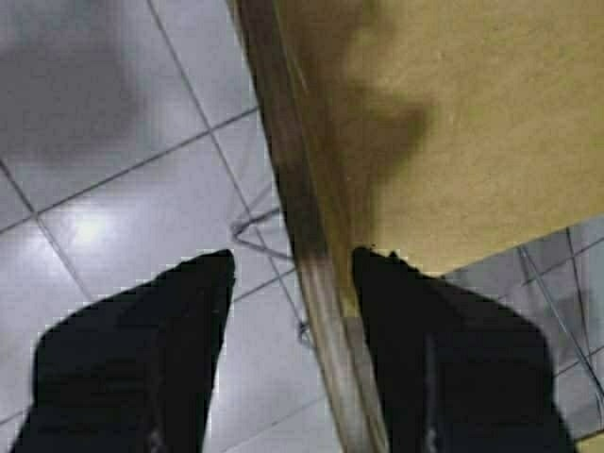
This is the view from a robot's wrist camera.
d(the grey tiled floor at pixel <113, 189>, the surface at <36, 56>)	20 cm
